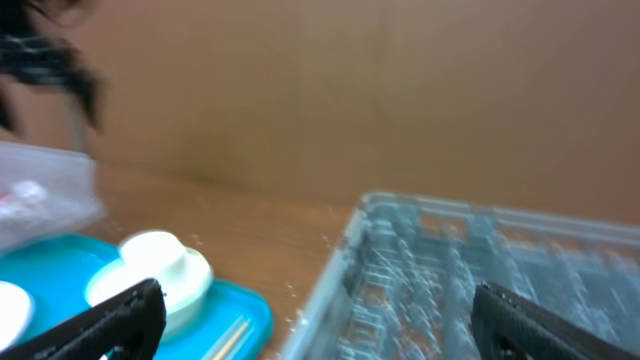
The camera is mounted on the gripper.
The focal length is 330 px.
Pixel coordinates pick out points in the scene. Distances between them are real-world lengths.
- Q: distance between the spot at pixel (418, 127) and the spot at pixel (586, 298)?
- 329 millimetres
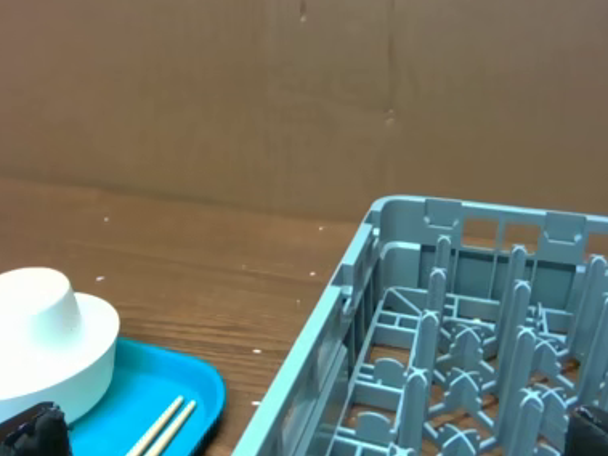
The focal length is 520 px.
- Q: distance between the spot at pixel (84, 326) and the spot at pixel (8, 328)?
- 44 millimetres
